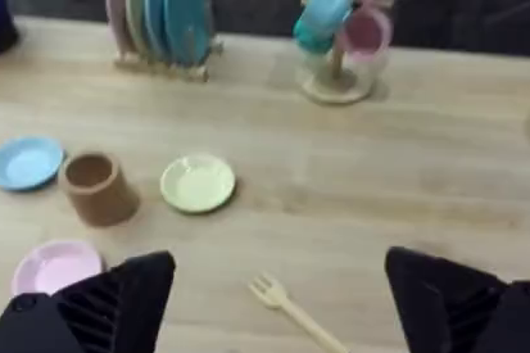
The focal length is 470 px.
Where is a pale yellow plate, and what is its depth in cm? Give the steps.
Position in the image: (198, 181)
Opposite edges: (161, 183), (235, 183)
Span in pixels = 235 - 161 = 74 px
Physical span ~ 8.0 cm
Depth = focal length * physical span / span in pixels = 470 * 8.0 / 74 = 50.8 cm
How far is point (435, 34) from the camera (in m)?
1.888
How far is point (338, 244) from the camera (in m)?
0.479
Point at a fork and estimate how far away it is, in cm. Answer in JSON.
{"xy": [266, 288], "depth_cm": 44.2}
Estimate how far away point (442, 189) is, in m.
0.525
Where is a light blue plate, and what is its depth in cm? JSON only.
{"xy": [27, 159], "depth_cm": 52.7}
